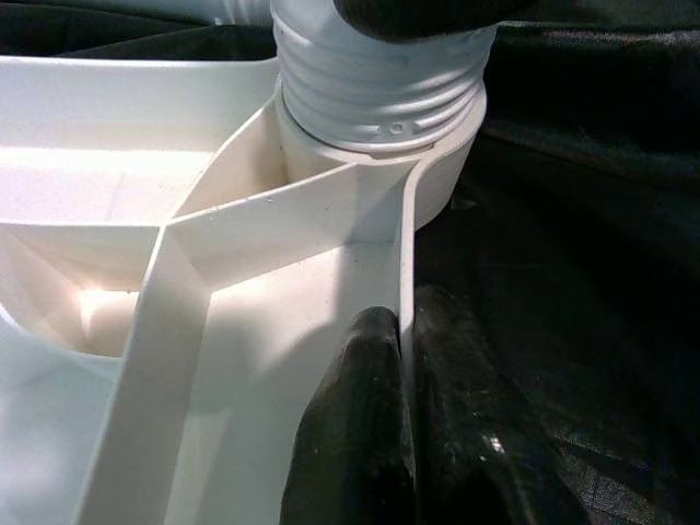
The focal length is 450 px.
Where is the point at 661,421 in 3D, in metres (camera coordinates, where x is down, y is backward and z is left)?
(0.039, -0.112, -0.077)

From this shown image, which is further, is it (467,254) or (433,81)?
(467,254)

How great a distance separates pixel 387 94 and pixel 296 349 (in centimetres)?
7.0

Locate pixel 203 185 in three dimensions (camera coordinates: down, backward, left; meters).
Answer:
(-0.024, -0.136, 0.046)

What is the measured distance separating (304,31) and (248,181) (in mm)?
74

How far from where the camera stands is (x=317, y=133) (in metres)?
0.120

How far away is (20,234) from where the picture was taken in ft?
0.388

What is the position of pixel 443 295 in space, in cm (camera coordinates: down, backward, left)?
(0.6, -8.9, -1.8)

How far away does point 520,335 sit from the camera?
12.5 centimetres

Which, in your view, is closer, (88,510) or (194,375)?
(88,510)

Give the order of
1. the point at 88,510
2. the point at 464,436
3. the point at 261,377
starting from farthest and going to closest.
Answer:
the point at 261,377 → the point at 88,510 → the point at 464,436

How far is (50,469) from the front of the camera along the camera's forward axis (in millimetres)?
109

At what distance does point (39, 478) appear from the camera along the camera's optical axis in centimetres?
10.6

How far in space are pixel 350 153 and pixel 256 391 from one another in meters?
0.068

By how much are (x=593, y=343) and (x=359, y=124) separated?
0.086m

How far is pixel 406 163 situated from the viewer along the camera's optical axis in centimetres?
11.8

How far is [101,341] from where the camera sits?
0.146 metres

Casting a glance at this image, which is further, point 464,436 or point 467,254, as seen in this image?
point 467,254

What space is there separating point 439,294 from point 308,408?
0.112 ft

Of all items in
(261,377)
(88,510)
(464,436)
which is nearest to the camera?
(464,436)

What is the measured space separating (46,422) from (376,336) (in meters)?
0.099

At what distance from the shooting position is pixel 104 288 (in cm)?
15.1

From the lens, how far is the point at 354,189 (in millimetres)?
122
